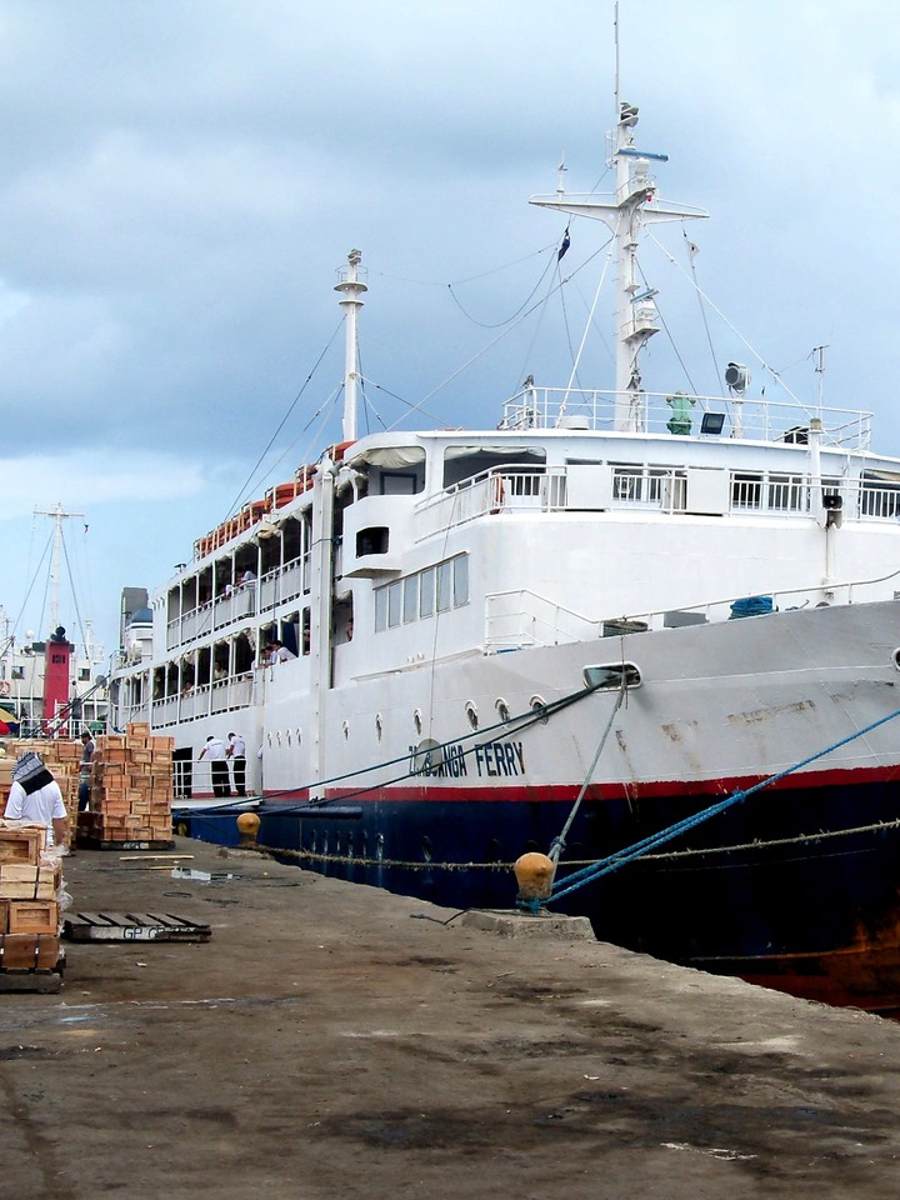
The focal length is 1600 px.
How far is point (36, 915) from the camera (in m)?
9.852
